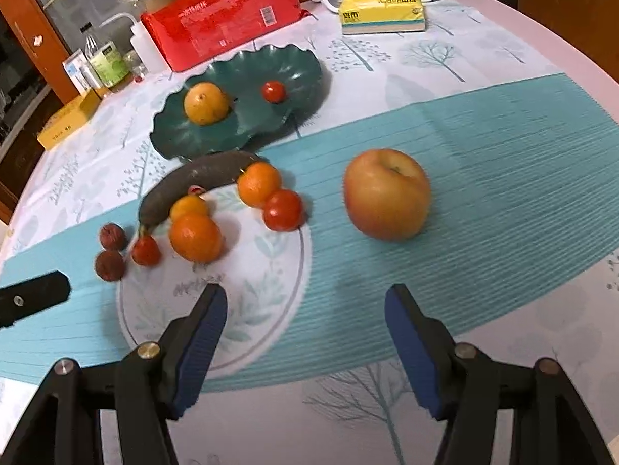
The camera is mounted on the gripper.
[request] I'm about to grab the apple at (387, 189). How wide is it?
[reply] Something like 2.3 inches.
[request] Test: the small red tomato at (283, 212) width greater than 0.8 inches?
[reply] yes
[request] Quick check: how far is the small red tomato at (283, 212) from the yellow tissue pack at (387, 6)?
[reply] 14.4 inches or so.
[request] Depth check: which is nearer the camera, the small red tomato at (283, 212) or the apple at (387, 189)?
[reply] The apple is in front.
